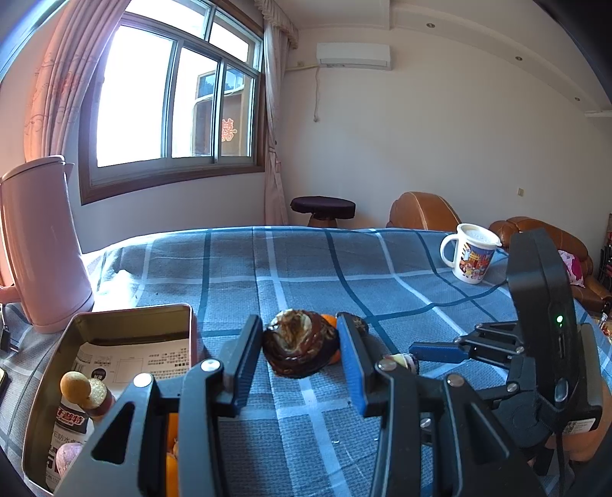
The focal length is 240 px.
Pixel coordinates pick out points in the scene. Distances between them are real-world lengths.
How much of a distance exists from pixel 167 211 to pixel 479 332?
144.3 centimetres

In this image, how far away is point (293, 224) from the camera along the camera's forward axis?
8.351 ft

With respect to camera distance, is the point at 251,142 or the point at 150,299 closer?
the point at 150,299

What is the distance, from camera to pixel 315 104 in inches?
82.71

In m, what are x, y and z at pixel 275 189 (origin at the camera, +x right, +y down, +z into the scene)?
(-0.246, -0.744, 2.306)

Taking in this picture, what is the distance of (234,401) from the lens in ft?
0.22

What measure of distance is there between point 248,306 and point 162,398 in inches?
9.04

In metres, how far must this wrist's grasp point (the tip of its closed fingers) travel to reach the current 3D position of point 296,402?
0.09

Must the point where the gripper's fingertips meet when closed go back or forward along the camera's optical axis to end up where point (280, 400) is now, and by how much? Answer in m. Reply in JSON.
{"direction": "forward", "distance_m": 0.038}

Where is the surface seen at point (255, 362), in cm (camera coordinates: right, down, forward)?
(-1.9, 4.4, 9.5)

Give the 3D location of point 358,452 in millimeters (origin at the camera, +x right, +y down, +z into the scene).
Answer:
(43, 137, 122)

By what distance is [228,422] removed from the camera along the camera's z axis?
5.68 inches

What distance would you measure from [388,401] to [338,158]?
251.2 cm

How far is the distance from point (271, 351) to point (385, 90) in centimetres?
265.5

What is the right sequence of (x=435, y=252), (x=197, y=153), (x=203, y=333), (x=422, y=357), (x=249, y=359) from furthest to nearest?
1. (x=197, y=153)
2. (x=435, y=252)
3. (x=203, y=333)
4. (x=422, y=357)
5. (x=249, y=359)

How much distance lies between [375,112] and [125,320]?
2.57 metres

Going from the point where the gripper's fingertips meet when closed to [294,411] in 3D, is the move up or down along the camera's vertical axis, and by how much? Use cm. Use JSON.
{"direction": "down", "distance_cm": 8.4}

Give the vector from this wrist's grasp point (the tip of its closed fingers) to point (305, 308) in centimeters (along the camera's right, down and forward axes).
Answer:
(0.8, 2.3, 15.3)

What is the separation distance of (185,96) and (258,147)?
3.347 feet

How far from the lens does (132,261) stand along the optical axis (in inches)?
12.37

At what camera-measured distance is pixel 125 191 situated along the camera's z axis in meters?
0.88

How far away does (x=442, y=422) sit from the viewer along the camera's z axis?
0.05 meters

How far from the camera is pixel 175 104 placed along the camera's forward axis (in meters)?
1.10

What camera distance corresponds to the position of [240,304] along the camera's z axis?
293mm

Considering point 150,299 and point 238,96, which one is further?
point 238,96

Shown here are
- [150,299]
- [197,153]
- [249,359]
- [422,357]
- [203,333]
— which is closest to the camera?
[249,359]

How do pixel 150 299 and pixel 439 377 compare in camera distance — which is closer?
pixel 439 377
